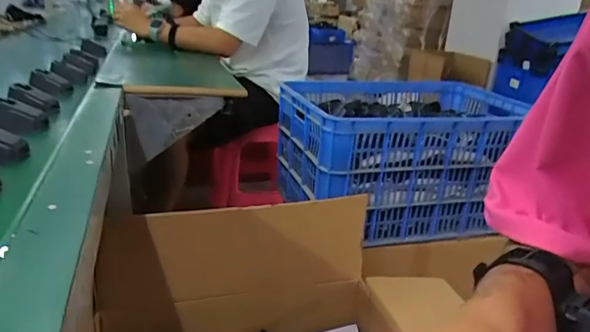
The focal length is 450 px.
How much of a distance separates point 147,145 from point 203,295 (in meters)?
0.335

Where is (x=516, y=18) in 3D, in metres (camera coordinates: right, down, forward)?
(1.255, -0.836, 2.531)

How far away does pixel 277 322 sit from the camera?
853 mm

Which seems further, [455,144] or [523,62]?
[523,62]

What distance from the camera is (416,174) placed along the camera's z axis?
964mm

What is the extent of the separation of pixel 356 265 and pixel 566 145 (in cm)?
58.7

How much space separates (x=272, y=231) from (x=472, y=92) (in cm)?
79.9

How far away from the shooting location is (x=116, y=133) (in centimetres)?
73.5

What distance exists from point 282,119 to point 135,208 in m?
1.130

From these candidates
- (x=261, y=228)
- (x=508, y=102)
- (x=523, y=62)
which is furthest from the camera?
(x=523, y=62)

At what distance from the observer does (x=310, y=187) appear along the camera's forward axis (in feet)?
3.340

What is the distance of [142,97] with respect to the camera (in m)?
0.914

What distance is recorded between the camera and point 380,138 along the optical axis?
896 mm

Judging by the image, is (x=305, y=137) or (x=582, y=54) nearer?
(x=582, y=54)

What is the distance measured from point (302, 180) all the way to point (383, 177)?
0.665 ft

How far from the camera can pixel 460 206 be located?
3.378 ft

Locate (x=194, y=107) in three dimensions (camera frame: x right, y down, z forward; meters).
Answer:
(-0.210, -0.123, 0.934)

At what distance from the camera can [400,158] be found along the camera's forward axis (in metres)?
0.940

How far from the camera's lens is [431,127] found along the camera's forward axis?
36.53 inches

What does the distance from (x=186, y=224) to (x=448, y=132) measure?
1.862ft

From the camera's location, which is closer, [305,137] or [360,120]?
[360,120]

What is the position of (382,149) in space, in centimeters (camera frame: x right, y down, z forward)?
(17.8, -3.3, 91.3)

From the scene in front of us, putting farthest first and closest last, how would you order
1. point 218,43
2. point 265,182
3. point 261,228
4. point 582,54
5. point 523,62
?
point 523,62 → point 265,182 → point 218,43 → point 261,228 → point 582,54
